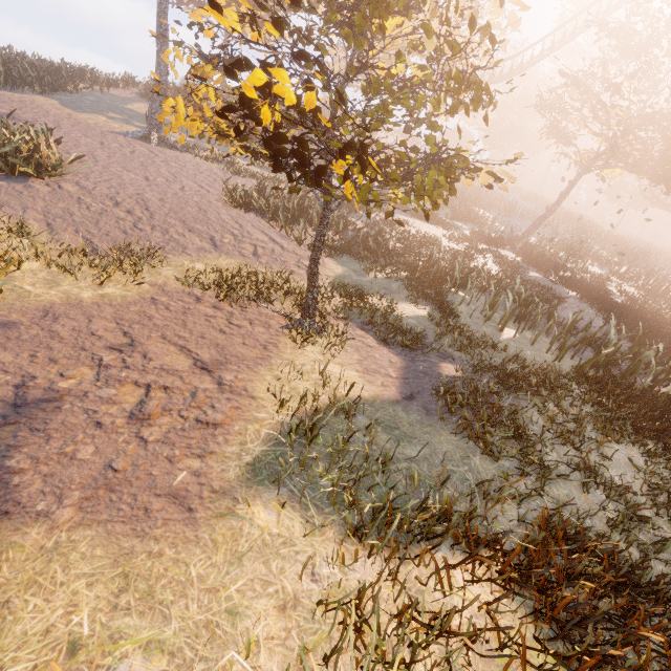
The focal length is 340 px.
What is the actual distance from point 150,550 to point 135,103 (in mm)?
31241

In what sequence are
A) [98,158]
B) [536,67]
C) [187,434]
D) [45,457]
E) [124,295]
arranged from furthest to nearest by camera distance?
[536,67], [98,158], [124,295], [187,434], [45,457]

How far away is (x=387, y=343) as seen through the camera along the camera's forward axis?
7641 millimetres

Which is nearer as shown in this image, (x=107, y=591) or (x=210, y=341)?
(x=107, y=591)

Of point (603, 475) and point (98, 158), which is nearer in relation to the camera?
point (603, 475)

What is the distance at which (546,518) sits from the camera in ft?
13.9

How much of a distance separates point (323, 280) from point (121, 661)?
345 inches

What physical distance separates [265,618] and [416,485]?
1970mm

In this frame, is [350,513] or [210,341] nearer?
[350,513]

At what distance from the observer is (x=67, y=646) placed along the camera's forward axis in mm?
2043

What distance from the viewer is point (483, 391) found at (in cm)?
638

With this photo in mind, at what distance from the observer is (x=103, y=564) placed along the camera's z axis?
97.3 inches

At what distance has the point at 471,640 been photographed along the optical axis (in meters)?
2.70

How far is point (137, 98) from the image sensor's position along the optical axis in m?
25.5

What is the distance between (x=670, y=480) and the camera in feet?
21.9

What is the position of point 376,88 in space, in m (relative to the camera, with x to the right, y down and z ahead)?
(0.45, -2.67, 3.63)

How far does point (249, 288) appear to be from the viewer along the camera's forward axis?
8070mm

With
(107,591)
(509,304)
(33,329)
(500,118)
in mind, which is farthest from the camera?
(500,118)

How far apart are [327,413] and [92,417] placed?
2.80 m

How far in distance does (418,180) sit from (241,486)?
425 centimetres

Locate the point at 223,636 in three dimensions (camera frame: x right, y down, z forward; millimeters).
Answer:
(-755, 2039, 2270)

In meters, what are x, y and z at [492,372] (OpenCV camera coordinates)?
(3.37, 0.80, 7.21)

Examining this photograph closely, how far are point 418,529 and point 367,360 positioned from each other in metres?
3.59
